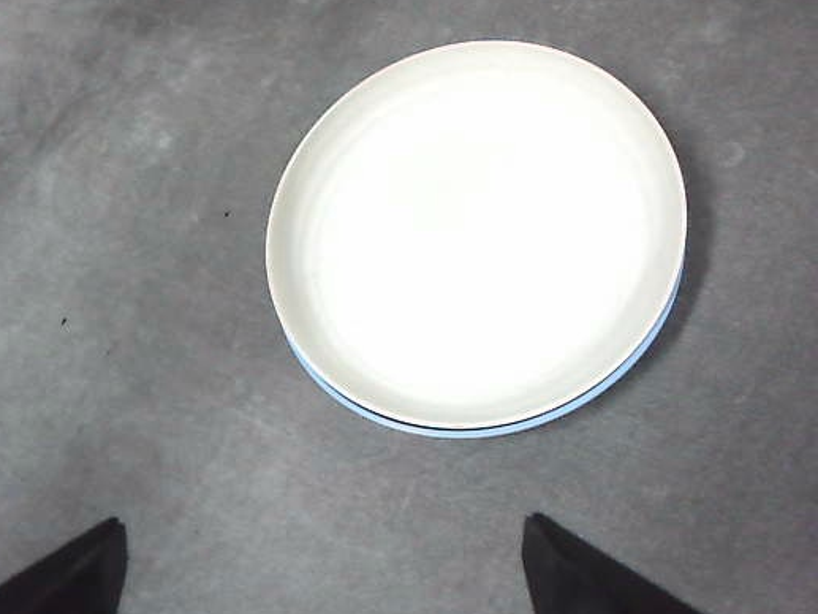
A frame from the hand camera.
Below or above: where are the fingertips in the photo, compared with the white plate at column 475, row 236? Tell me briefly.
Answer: In the photo, the fingertips are below the white plate at column 475, row 236.
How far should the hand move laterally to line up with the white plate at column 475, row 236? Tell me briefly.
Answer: Around 8.0 centimeters right.
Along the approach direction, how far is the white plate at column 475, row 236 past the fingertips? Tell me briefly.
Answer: I'd say 27.5 centimeters.
